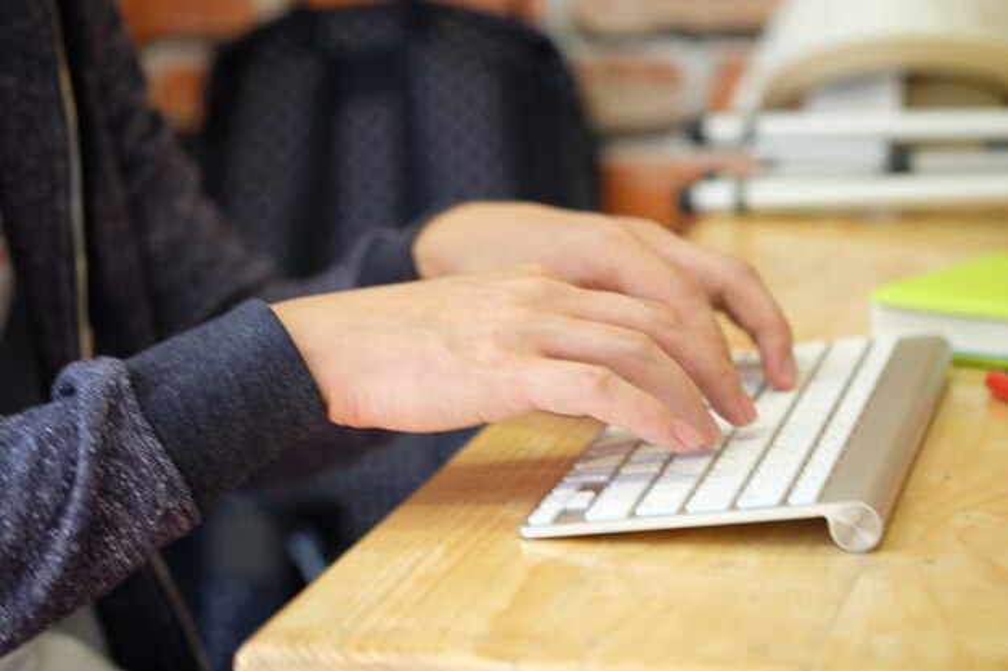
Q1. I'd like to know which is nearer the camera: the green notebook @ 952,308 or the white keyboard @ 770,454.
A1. The white keyboard

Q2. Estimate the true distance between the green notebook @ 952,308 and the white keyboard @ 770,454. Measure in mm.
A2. Approximately 205mm

